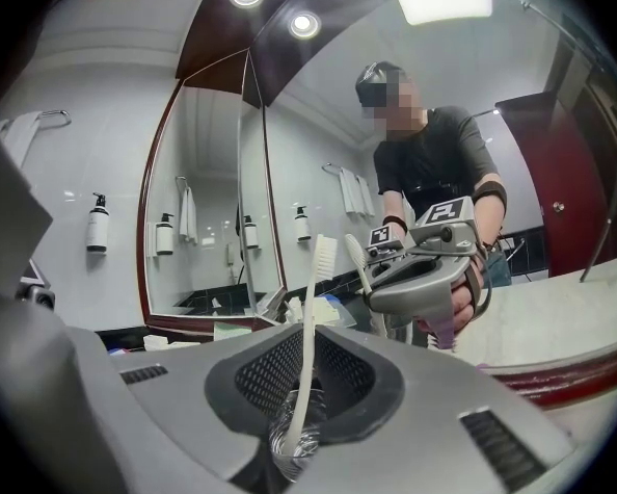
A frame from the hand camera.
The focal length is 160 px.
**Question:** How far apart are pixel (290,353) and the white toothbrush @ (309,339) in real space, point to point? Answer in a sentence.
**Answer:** Between pixel (290,353) and the white toothbrush @ (309,339), the distance is 0.7 inches.

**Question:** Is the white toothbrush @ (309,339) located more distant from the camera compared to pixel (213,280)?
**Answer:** no

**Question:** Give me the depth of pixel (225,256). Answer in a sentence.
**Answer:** The estimated depth of pixel (225,256) from the camera is 60.4 inches.

